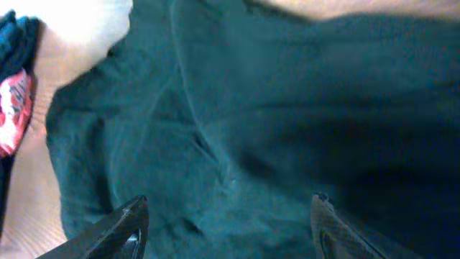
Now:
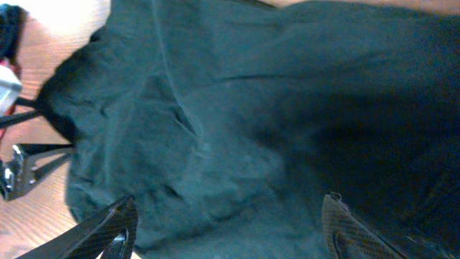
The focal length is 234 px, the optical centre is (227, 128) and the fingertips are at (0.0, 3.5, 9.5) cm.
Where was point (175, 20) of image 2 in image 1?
[195, 34]
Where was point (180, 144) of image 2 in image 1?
[201, 172]
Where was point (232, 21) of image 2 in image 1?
[259, 37]
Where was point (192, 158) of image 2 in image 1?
[216, 193]
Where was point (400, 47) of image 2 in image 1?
out of view
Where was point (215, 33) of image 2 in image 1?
[241, 50]
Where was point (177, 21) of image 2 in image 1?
[197, 36]
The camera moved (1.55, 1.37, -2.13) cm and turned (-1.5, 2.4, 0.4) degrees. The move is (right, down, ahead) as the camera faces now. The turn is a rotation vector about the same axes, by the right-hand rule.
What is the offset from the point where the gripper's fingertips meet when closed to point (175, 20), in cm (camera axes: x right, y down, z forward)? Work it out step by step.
In image 1: (195, 34)
Lens distortion: small
With the camera's turn undone = (195, 34) rotated by (1.5, -2.4, -0.4) degrees = (184, 26)
Disparity in x = 184 - 175 = 9 px, too small to triangulate
Depth by eye: about 24.8 cm
Right of the camera = (x - centre x) * depth / focal length = (175 - 227) * 24.8 / 234 = -5.5 cm
Down from the camera = (y - centre y) * depth / focal length = (20 - 128) * 24.8 / 234 = -11.4 cm
Offset = (right, down, depth) - fingertips = (-5.5, -11.4, 24.8) - (0.0, 3.5, 9.5) = (-5.5, -14.9, 15.3) cm
Between the fingers? no
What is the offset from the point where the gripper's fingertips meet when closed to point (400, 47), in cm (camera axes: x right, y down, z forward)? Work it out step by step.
In image 1: out of view, so can't triangulate
Depth by eye: about 15.7 cm
Right of the camera: about 11.8 cm
Down from the camera: about -5.5 cm
Offset = (right, down, depth) - fingertips = (11.8, -5.5, 15.7) - (0.0, 3.5, 9.5) = (11.8, -9.0, 6.2) cm
Between the fingers? no
